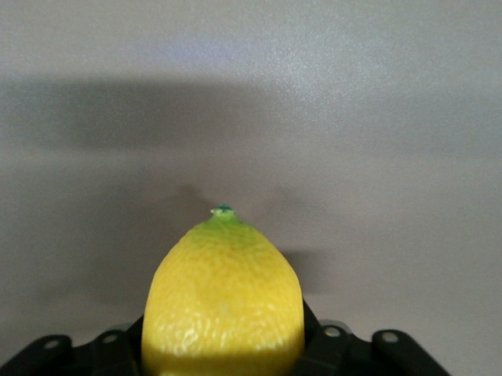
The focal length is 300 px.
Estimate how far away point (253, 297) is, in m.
0.099
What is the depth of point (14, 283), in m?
0.163
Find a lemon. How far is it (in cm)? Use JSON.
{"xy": [223, 309], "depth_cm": 9.5}
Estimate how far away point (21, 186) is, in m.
0.148
